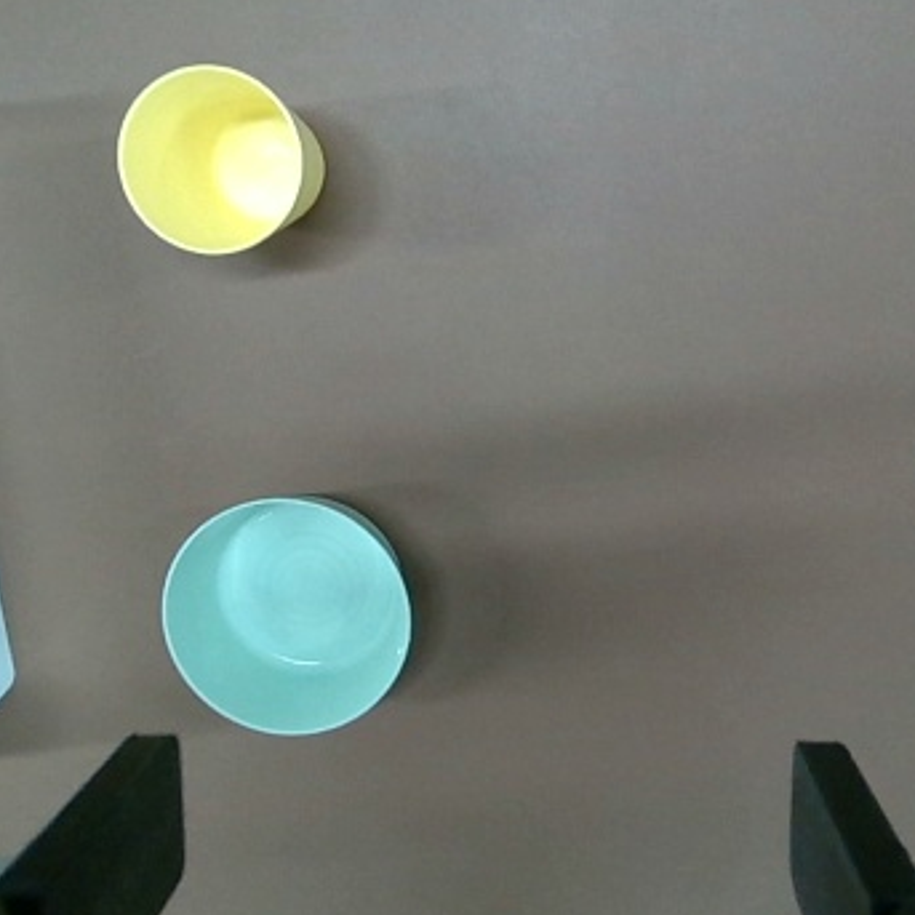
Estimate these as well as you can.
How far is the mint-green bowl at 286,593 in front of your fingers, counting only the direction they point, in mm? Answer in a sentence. In the pointing direction, the distance still to close between the jaws and the mint-green bowl at 286,593 is 365 mm.
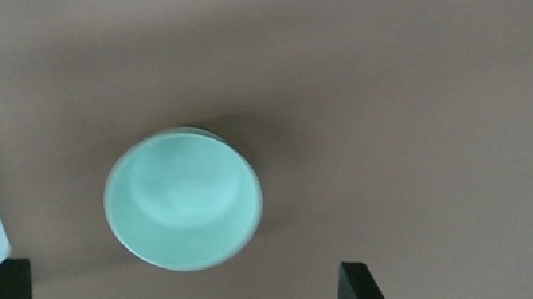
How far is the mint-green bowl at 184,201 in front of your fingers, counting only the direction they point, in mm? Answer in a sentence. In the pointing direction, the distance still to close between the jaws and the mint-green bowl at 184,201 is 284 mm.
